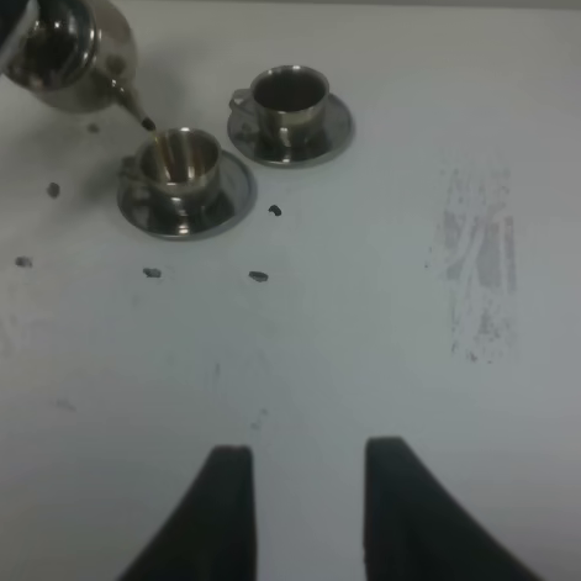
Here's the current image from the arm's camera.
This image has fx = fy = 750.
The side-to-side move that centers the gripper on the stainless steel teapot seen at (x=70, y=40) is 10 cm left.
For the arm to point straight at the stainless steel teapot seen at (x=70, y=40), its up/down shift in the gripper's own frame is 4 cm up.
